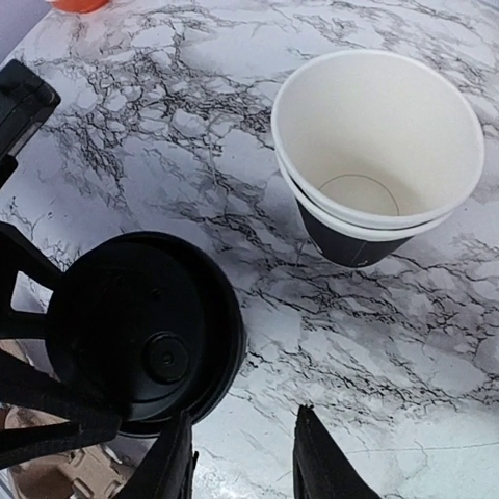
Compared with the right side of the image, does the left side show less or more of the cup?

less

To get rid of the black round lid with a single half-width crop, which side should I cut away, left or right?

left

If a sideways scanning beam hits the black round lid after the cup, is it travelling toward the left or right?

left

